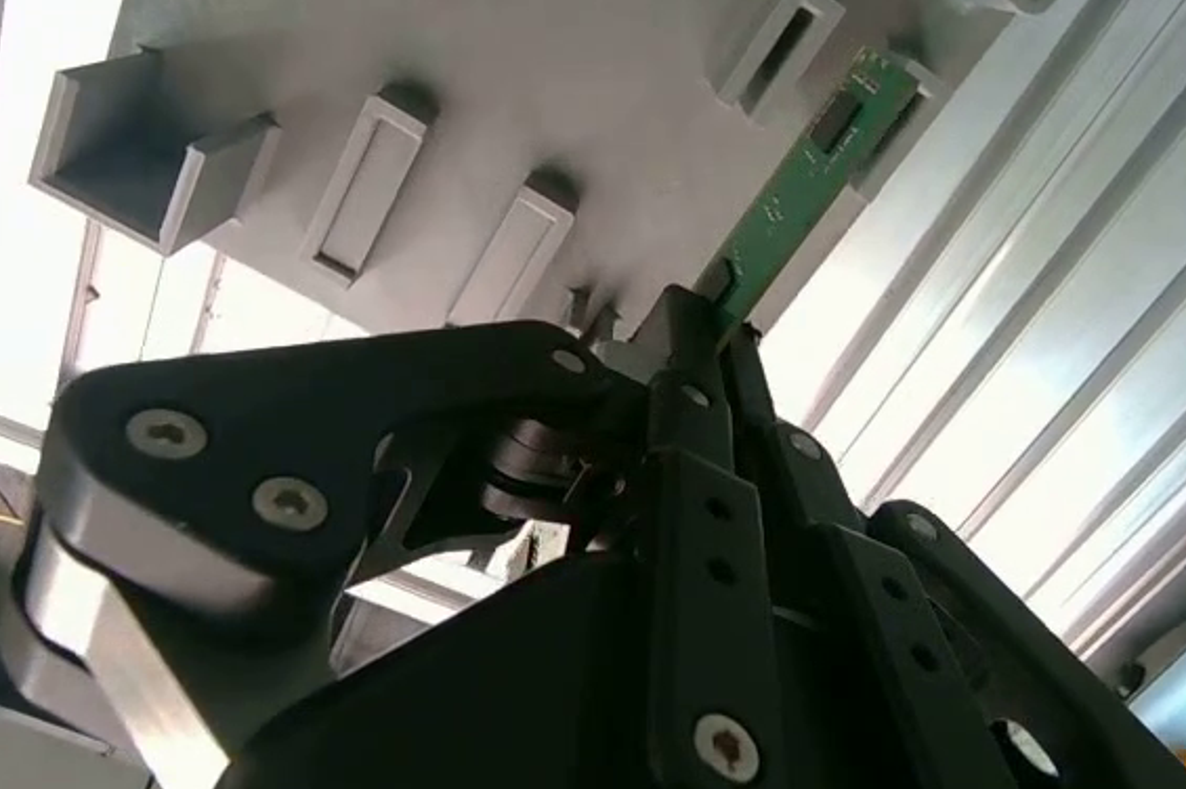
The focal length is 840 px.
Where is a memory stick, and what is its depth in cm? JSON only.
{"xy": [809, 181], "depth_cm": 15.7}
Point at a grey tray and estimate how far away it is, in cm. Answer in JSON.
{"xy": [500, 43], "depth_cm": 22.7}
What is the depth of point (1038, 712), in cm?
10.1
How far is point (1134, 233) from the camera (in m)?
0.256
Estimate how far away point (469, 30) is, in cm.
22.6
